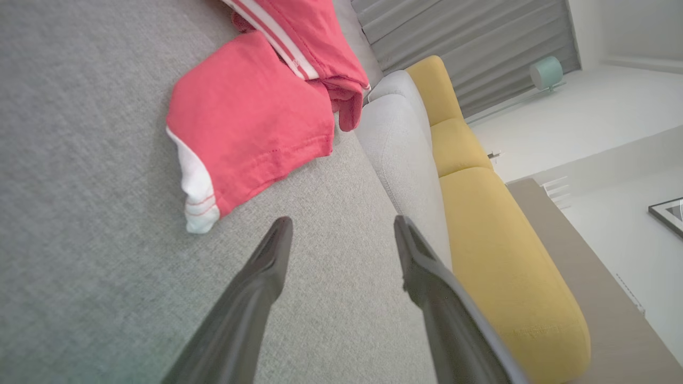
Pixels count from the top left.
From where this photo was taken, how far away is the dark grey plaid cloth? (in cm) I can't find the dark grey plaid cloth in this picture.
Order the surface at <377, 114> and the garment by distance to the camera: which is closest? It looks like the garment is nearer.
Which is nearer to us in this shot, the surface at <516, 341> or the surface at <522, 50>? The nearer one is the surface at <516, 341>.
